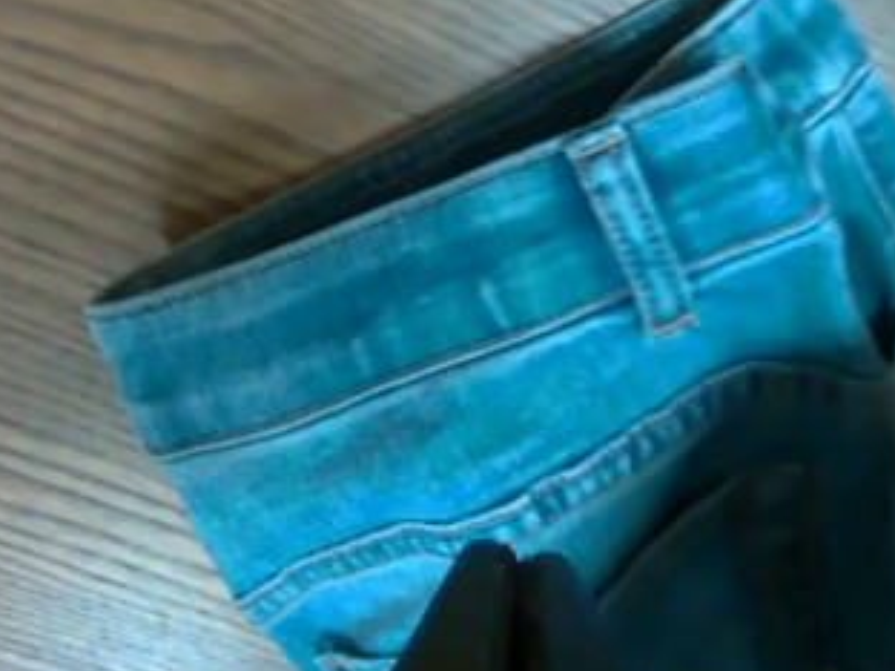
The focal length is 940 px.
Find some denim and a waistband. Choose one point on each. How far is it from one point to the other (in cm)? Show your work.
Denim: at (411, 405), depth ≈ 21.9 cm
Waistband: at (365, 299), depth ≈ 21.7 cm
Offset in the image plane ≈ 2.7 cm
Depth offset = 21.9 - 21.7 = 0.2 cm
Total distance = √(offset in the image plane² + depth offset²) = √(2.7² + 0.2²) = 2.7 cm
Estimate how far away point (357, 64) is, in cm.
24.4
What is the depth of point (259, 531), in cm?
22.1
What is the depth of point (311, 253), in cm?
21.5
